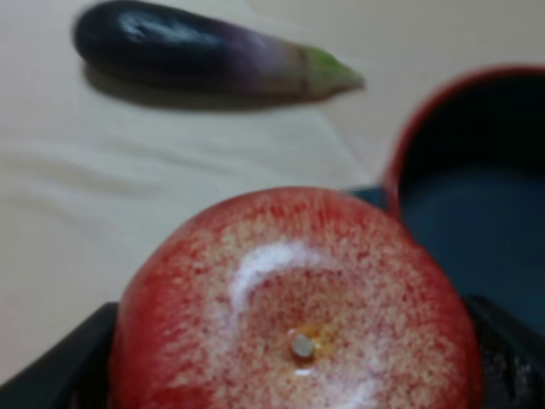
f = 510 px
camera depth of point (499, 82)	261 millimetres
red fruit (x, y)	(294, 315)
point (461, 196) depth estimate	300 millimetres
